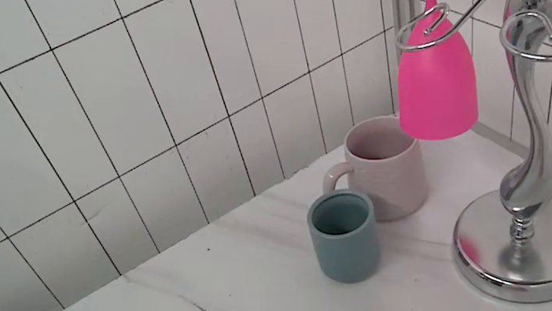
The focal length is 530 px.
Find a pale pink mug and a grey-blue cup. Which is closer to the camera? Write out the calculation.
Pale pink mug: pixel (384, 154), depth ≈ 67.0 cm
Grey-blue cup: pixel (342, 216), depth ≈ 60.5 cm
Compare the depths: 60.5 < 67.0
Closer to the camera: grey-blue cup
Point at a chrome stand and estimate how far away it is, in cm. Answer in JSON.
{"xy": [525, 239], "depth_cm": 56.6}
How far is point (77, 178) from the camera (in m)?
0.64
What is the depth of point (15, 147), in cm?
57.9
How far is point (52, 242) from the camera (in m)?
0.65
